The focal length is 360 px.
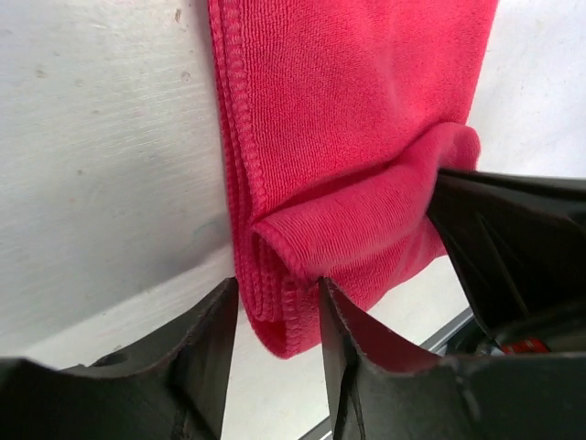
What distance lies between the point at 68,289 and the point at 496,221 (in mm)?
172

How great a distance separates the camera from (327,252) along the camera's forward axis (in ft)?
0.489

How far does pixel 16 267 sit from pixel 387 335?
121mm

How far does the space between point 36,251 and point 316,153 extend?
11.2 centimetres

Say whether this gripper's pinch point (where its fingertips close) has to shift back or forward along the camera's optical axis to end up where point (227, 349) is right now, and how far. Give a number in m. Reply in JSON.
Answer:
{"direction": "back", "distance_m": 0.030}

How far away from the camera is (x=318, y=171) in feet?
0.531

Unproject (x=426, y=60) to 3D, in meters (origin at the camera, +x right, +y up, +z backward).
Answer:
(0.064, 0.082, -0.177)

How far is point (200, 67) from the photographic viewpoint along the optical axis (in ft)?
0.411

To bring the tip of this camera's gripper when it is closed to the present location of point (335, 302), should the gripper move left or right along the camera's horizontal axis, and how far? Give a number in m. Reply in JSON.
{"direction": "right", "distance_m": 0.020}

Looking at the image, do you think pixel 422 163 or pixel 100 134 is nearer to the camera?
pixel 100 134

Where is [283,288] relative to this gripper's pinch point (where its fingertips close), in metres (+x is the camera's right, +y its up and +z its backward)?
(0.002, -0.003, -0.003)

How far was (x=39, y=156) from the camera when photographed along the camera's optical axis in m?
0.109

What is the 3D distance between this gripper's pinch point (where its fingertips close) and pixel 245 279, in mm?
21

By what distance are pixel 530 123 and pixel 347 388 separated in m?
0.309

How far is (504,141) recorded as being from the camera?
281mm

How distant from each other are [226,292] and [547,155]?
35.7 centimetres

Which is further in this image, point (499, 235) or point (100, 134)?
point (499, 235)

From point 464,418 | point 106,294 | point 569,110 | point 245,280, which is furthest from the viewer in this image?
point 569,110

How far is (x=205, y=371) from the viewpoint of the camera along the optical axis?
3.45 inches

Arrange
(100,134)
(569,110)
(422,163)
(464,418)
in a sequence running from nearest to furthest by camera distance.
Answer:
1. (464,418)
2. (100,134)
3. (422,163)
4. (569,110)

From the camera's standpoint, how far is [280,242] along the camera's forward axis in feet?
0.465

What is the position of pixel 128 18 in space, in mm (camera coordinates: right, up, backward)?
(-52, 62, -107)

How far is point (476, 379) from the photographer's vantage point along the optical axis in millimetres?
33

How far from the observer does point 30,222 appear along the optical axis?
0.115 m

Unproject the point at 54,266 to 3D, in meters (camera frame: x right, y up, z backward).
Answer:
(-0.087, -0.015, -0.125)

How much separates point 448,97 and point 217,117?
0.427 ft

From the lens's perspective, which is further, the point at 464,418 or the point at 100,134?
the point at 100,134
